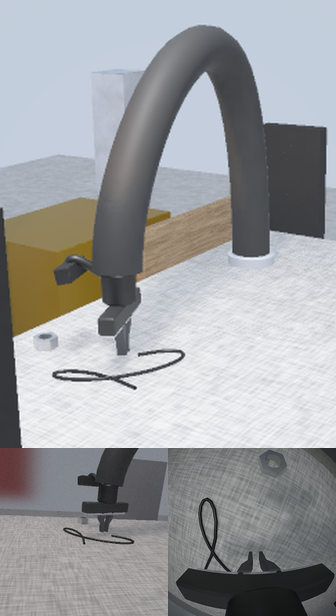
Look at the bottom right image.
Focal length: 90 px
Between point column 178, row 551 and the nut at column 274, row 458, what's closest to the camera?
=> It's the nut at column 274, row 458.
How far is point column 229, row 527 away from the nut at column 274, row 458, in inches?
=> Roughly 4.6 in.
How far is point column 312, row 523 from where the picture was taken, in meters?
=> Close to 0.121 m.
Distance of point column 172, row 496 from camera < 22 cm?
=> Yes
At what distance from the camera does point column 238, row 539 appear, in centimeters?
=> 12.6 cm, roughly.
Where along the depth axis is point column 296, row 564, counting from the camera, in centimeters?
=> Roughly 14.2 cm from the viewpoint.
